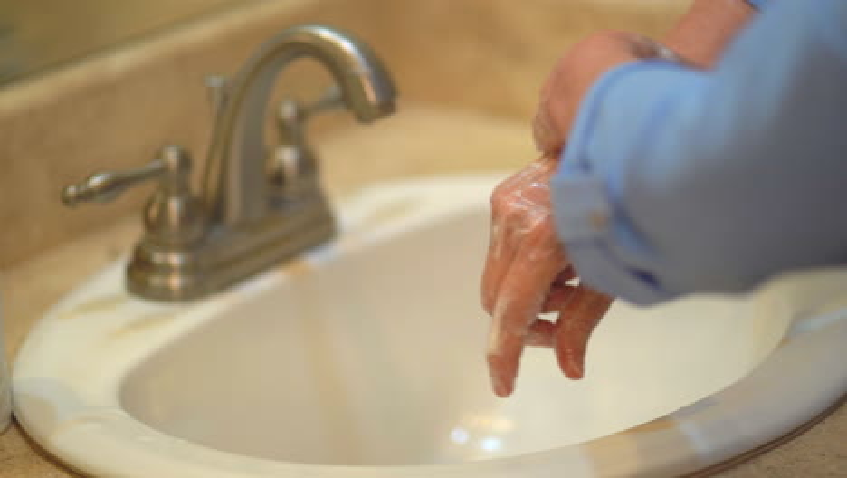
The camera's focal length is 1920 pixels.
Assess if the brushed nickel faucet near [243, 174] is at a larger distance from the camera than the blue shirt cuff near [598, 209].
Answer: Yes.
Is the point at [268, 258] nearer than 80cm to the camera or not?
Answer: No.
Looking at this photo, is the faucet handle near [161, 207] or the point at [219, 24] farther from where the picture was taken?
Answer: My answer is the point at [219, 24].
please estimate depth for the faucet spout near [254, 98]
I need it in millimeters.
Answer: 1242mm or so.
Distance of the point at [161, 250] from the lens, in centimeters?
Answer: Maybe 124.3cm.
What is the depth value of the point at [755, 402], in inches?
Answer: Estimated at 41.8in.
